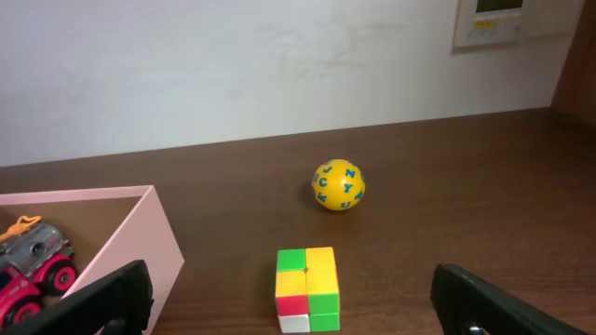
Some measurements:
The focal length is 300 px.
Working right-to-left across the frame, which of the truck and the ball gets handled last, the truck or the ball?
the truck
Which would a lidar pulse from the camera bounce back from sooner: the ball or the colour cube at (307, 287)?
the colour cube
Sorting detections by x descending, would the truck come before or after an object sitting exactly at the image centre?
after
With y pointing up, when moving the mouse from the ball to the colour cube at (307, 287), is the vertical offset negative or positive?
negative
If the items were listed from top to bottom as they appear in the image, would the truck come before the ball?
no
If the camera's near clipping plane were pushed steadily outward, which of the colour cube at (307, 287) or the ball would get clipped first?
the colour cube
